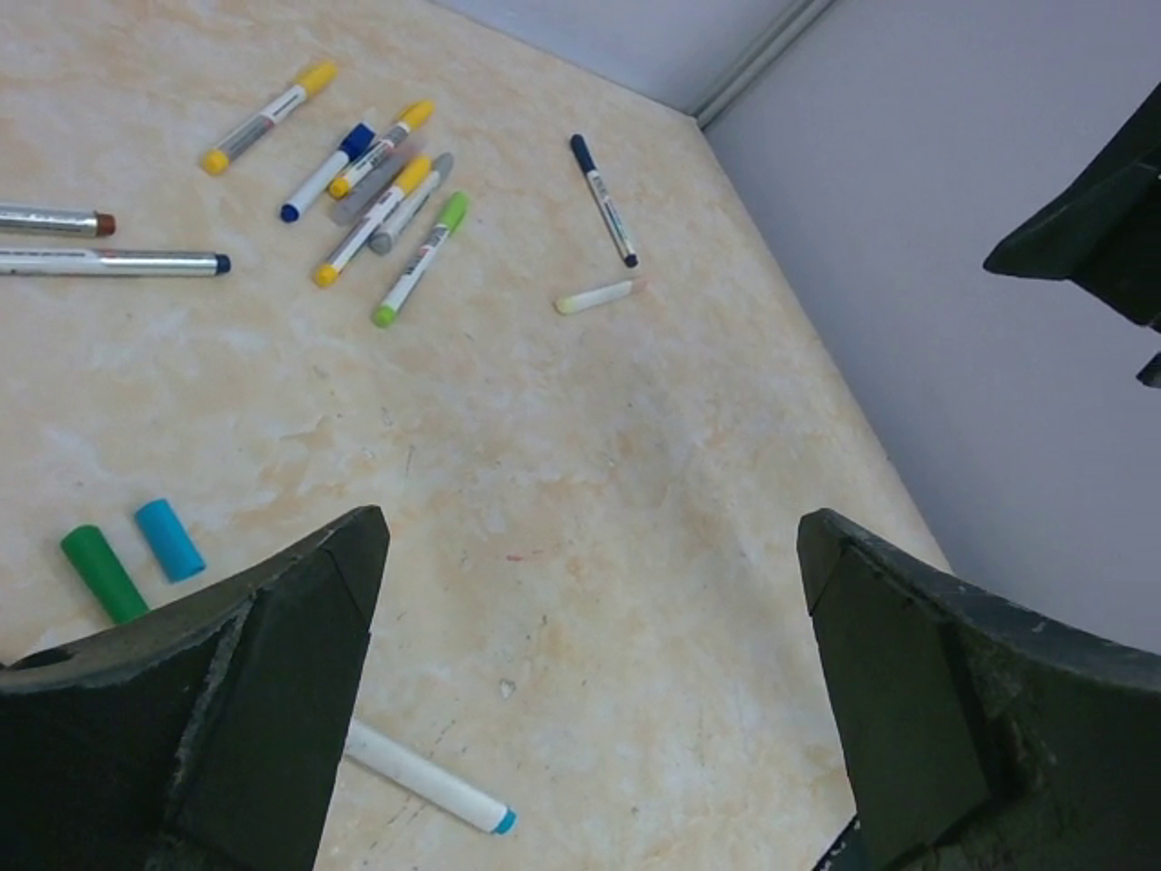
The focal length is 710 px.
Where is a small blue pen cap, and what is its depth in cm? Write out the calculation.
Position in the image: (158, 525)
Edge pixels: (147, 505), (190, 576)
Size in the image = √((190 − 147)² + (576 − 505)²) = 83 px
Actual size ≈ 3.1 cm
Distance = focal length × actual size / size in the image = 710 × 3.1 / 83 = 26.5 cm
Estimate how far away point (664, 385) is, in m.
0.551
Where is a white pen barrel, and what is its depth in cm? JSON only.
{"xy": [369, 748], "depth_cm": 27.4}
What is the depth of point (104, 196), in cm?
31.6
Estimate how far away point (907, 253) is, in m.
0.797
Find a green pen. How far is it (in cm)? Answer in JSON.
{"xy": [454, 213], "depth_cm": 46.4}
